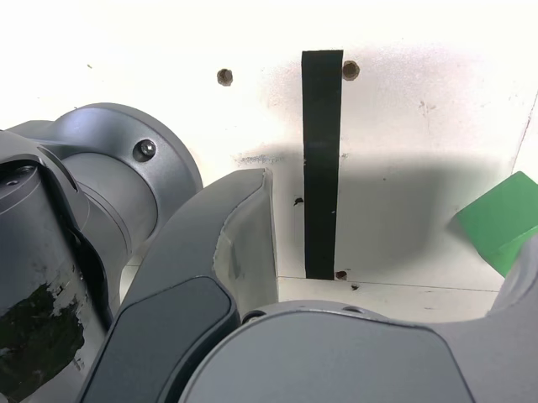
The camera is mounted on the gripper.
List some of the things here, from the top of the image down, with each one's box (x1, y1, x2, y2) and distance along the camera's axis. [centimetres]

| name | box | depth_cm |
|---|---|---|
| black strip | [302, 50, 343, 280] | 16.4 |
| green block | [456, 172, 538, 276] | 16.4 |

